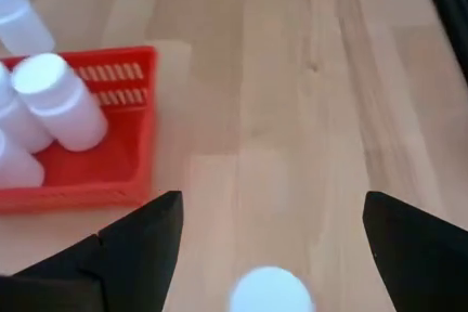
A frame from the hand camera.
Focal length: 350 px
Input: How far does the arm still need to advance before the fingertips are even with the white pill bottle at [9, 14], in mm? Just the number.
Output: 214
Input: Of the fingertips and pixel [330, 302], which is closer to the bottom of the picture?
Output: pixel [330, 302]
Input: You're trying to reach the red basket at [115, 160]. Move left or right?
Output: left
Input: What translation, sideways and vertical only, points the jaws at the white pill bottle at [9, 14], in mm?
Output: left: 198, up: 60
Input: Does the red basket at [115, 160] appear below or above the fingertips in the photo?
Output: above
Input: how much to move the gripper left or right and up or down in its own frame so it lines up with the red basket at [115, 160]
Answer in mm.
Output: left: 104, down: 50
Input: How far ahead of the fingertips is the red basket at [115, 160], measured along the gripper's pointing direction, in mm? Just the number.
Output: 160
